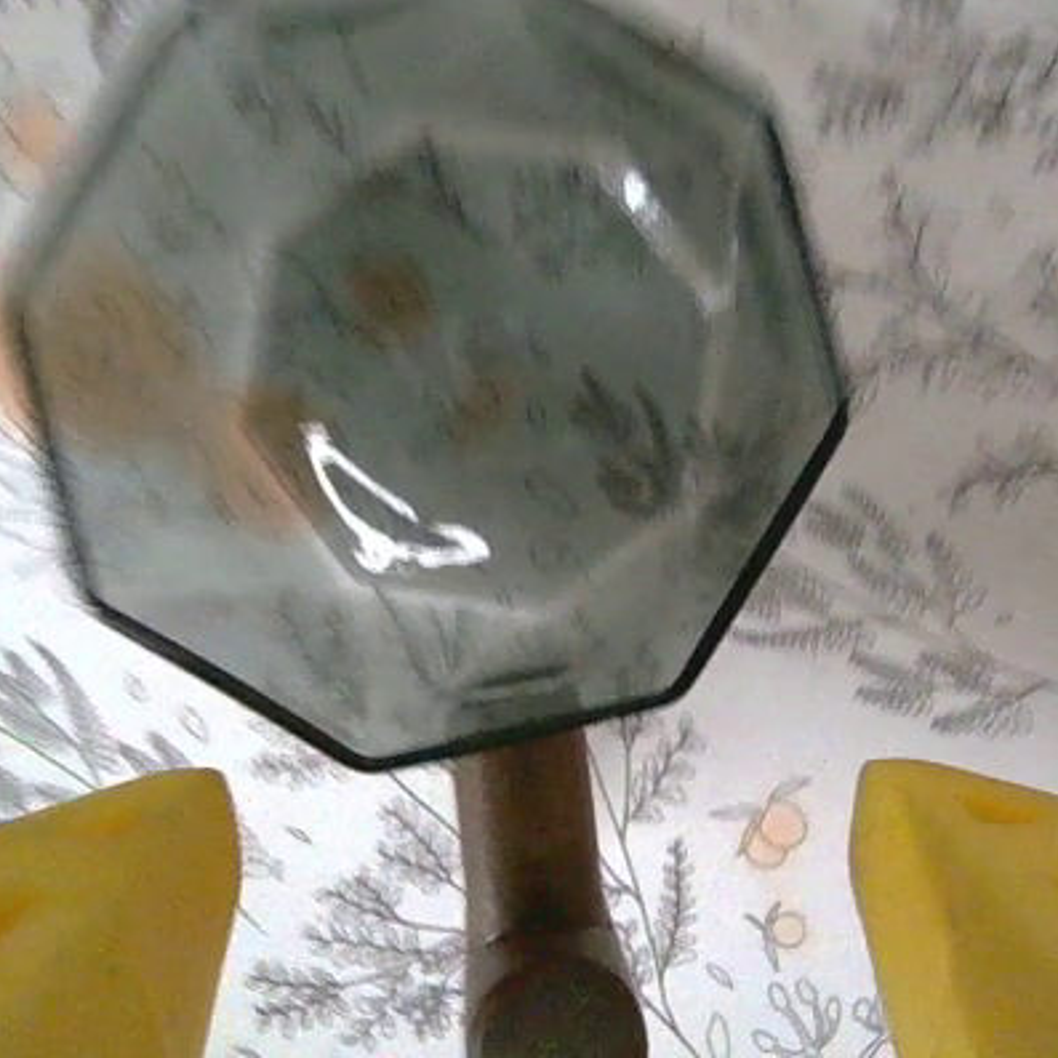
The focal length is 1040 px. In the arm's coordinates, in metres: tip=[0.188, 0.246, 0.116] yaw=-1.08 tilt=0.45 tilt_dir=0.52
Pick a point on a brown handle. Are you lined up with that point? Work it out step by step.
Brown handle: at (544, 963)
Spot straight below the gripper: (547, 612)
Error right in the image ≈ -0.001 m
Error up in the image ≈ -0.022 m
Image right, in the arm's axes = (cos(yaw), sin(yaw)) = (cos(-1.08), sin(-1.08)) = (0.471, -0.882)
Image up, in the arm's axes = (-sin(yaw), cos(yaw)) = (0.882, 0.471)
Move = error right × image right + error up × image up = -0.001 × (0.471, -0.882) + (-0.022) × (0.882, 0.471) = (-0.020, -0.009) m
Target = tip + move = (0.188, 0.246) + (-0.020, -0.009) = (0.168, 0.237) m
Length of the move = √((-0.020)² + (-0.009)²) = 0.022 m
Lined up (within 0.02 m)? 0.022 ≥ 0.02, so no
